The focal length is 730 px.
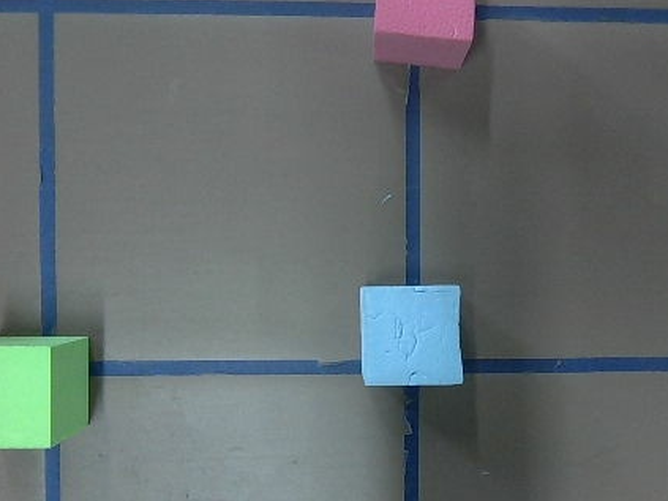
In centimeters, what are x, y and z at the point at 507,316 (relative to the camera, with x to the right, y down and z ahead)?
(11.9, 4.5, 49.3)

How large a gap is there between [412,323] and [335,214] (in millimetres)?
104

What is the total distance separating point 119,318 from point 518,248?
0.897 feet

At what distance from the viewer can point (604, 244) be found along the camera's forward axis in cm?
49.2

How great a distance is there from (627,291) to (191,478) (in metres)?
0.324

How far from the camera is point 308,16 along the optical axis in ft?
1.653

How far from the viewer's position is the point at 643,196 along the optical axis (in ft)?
1.617

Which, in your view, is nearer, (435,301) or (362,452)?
(435,301)

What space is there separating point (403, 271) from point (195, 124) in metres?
0.170

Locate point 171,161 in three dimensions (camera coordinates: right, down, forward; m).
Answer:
(-0.107, -0.058, 0.503)

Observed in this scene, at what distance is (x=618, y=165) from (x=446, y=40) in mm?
152

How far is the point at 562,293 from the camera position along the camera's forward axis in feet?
1.614

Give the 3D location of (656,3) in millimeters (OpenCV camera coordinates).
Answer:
(220, -168, 497)

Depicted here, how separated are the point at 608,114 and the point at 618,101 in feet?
0.035

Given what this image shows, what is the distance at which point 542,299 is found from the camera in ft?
1.615

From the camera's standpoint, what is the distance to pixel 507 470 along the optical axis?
0.488m

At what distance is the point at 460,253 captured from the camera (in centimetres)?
49.5

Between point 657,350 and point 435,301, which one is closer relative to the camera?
point 435,301

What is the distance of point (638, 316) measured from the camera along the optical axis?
0.490m

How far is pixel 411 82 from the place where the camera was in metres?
0.500
